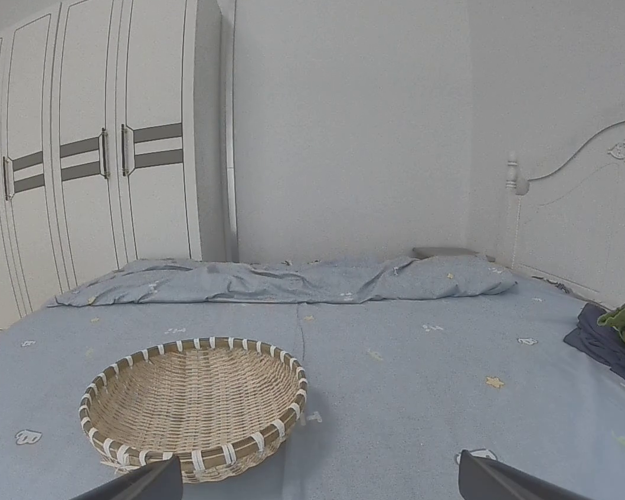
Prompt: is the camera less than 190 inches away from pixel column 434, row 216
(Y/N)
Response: Y.

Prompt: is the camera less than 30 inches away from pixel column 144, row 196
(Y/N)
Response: N.

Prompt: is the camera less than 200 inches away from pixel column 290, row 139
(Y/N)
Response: Y.

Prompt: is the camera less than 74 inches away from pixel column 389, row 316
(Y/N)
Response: Y.

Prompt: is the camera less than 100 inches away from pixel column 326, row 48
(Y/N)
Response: Y.

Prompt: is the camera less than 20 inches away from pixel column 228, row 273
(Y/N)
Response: N.

